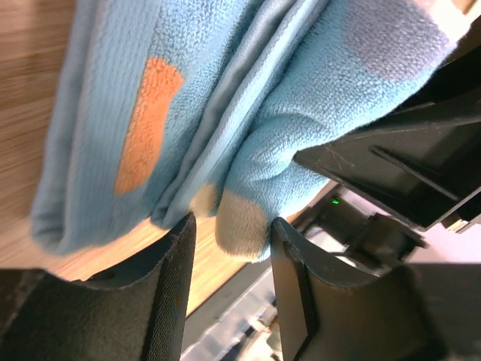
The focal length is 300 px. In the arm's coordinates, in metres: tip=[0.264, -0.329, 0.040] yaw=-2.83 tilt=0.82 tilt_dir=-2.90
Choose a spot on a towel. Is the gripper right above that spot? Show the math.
Towel: pixel (189, 101)
Going straight down, the gripper lands at: (234, 218)
Gap right in the picture: about -0.001 m
Gap up in the picture: about 0.062 m
Picture right, in the arm's axes = (cos(yaw), sin(yaw)) = (cos(-2.83), sin(-2.83)) = (-0.952, -0.307)
Picture up, in the arm's axes = (-sin(yaw), cos(yaw)) = (0.307, -0.952)
Move = gap right * picture right + gap up * picture up = -0.001 * (-0.952, -0.307) + 0.062 * (0.307, -0.952) = (0.020, -0.059) m
New position = tip + move = (0.264, -0.329) + (0.020, -0.059) = (0.284, -0.388) m
Length of the move = sqrt(0.020^2 + (-0.059)^2) = 0.062 m
Lined up (within 0.02 m)? 0.062 >= 0.02, so no
